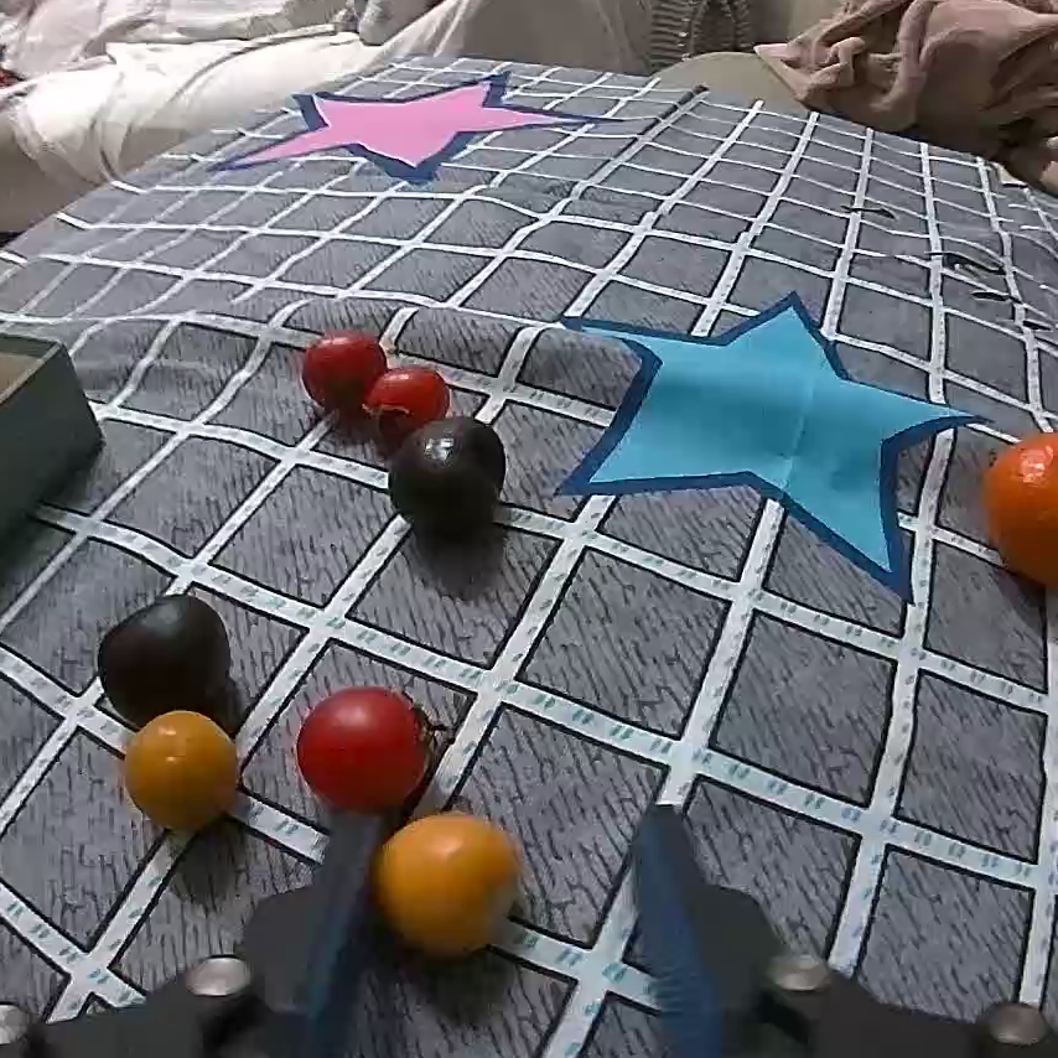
Q1. If the dark plum tows the red tomato at (361, 748) behind it, which way is the pair heading in the image, left or right?
A. right
B. left
A1. B. left

Q2. If the arm carries something sideways from the mandarin at (1054, 507) to the dark plum, which direction does it move across the picture, right or left?
A. right
B. left
A2. B. left

Q3. An arm moving in from the image's right side grabs the first object it reaches horizontally. Which is it, the red tomato at (361, 748) or the mandarin at (1054, 507)?
A. the mandarin
B. the red tomato
A3. A. the mandarin

Q4. Once the picture is rotated 180 degrees, which would have the larger top-origin y pixel value, the mandarin at (1054, 507) or the small yellow-orange tomato at (447, 883)?
A. the mandarin
B. the small yellow-orange tomato
A4. A. the mandarin

